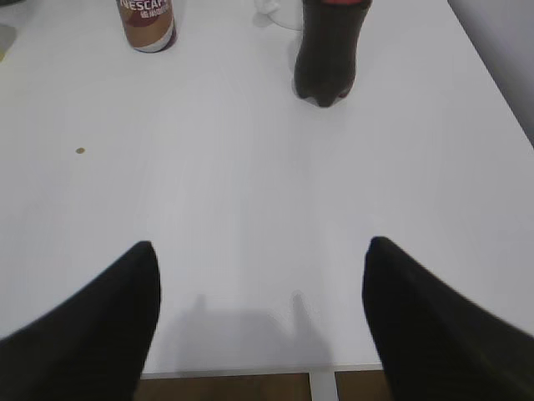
### Which way, up or down in its own camera frame, should the end effector shift to point directly at the dark soda bottle at (328, 50)?
Up.

### Along the approach vector, what's the offset from the TCP to the dark soda bottle at (328, 50)?
Around 269 mm.

### Would the gripper have to move left or right to meet the dark soda bottle at (328, 50)?
Right.

